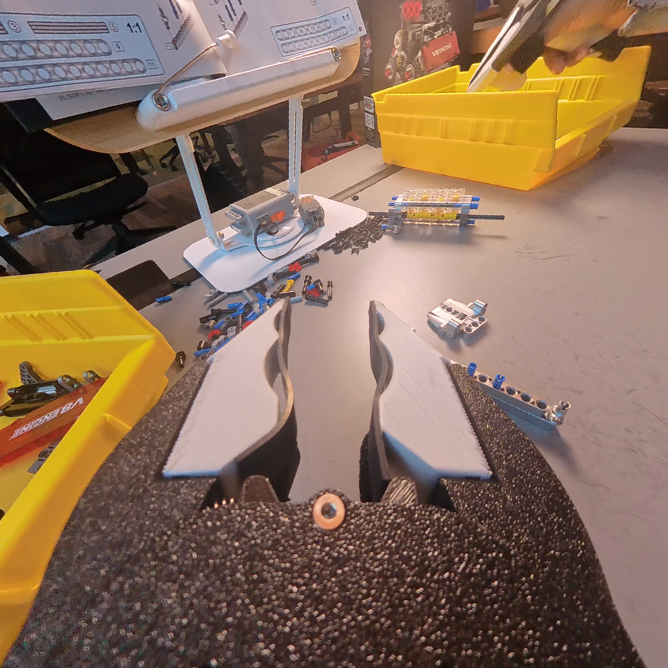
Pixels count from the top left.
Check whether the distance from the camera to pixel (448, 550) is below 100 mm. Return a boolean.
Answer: True
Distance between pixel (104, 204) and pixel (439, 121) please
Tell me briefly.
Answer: 1749 mm or so.
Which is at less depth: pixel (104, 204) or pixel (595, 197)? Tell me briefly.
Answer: That would be pixel (595, 197).
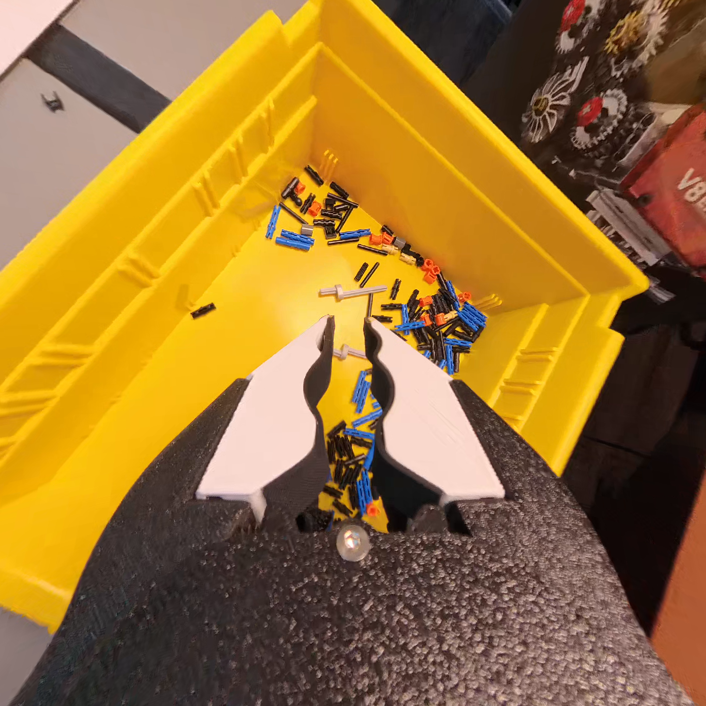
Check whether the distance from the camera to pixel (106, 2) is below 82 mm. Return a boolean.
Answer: False
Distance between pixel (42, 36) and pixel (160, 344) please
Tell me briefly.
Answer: 199 mm or so.
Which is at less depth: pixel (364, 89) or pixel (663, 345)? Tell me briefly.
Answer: That would be pixel (364, 89).
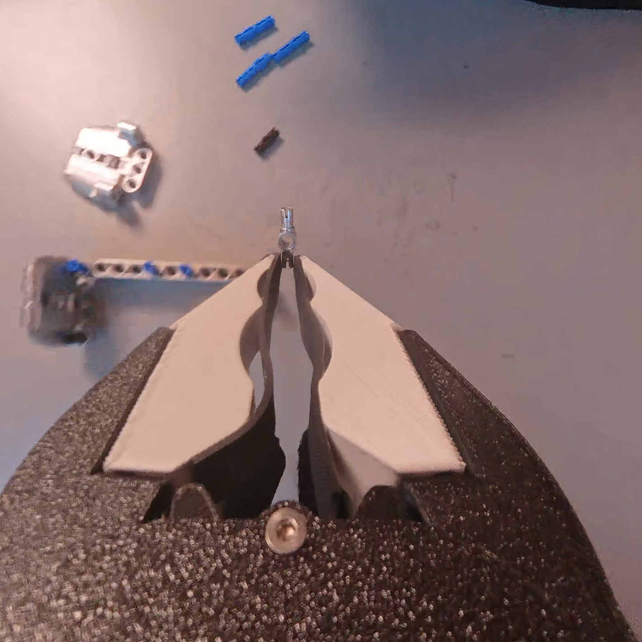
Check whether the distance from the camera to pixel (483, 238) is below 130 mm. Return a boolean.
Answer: False
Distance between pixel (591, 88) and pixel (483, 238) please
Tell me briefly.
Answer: 112 mm or so.
